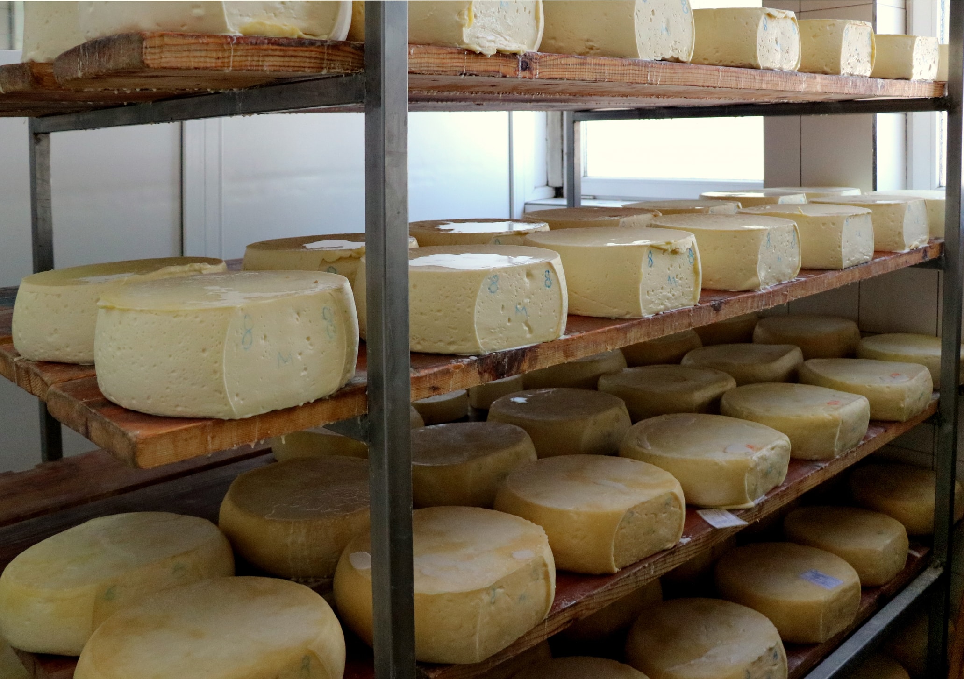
### Do you think the soft cream colored cheese near (225,342) or the cheese rind near (597,508) is closer to the camera? Answer in a sentence.
The soft cream colored cheese is the nearer one.

### Is point (64,481) further away from the camera than the round cheese wheel near (460,582)?
yep

### How far does the camera sit from point (593,282) in metres? Tell me briefly.
1.97 m from the camera.

### I'm trying to tell which is farther from the camera, point (82,487) or point (209,97). Tell me briefly.
Looks like point (82,487).

### How far would I have to move to get from the cheese rind near (597,508) to the soft cream colored cheese near (225,342) in a straight line in metres? Answer in a sentence.
It comes to 0.67 m.

### How distant is point (64,481) from the round cheese wheel near (460,582) in metres? Answer in a sentence.
I'd say 0.83 m.

### Let me check the distance from point (82,487) to point (593,282). Measure in metres. Tell me briefly.
Roughly 0.90 m in a straight line.

